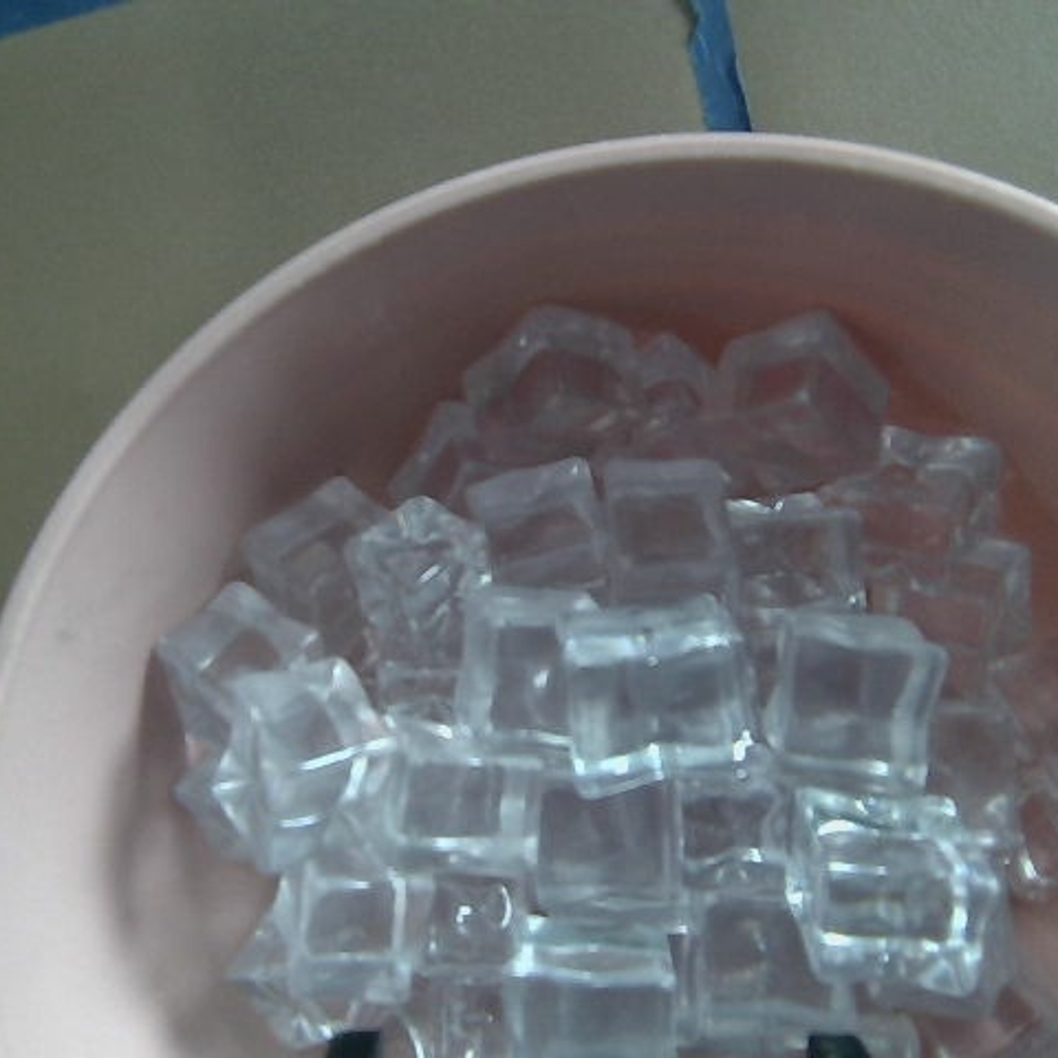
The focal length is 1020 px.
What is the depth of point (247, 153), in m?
0.235
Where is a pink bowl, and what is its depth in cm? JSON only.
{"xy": [1019, 325], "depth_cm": 15.0}
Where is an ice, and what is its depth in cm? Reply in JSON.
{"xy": [851, 699], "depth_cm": 16.1}
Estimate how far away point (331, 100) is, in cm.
23.4
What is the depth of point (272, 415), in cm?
16.1
